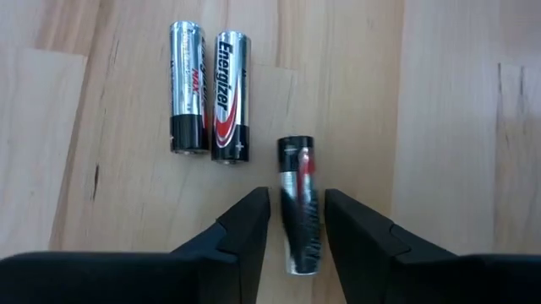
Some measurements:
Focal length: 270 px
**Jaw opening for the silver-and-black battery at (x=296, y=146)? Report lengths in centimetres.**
It's about 1.2 cm across.

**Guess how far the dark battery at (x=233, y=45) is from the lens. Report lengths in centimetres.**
It's roughly 8.7 cm from the lens.

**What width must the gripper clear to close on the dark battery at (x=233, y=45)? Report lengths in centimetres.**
My estimate is 1.1 cm.

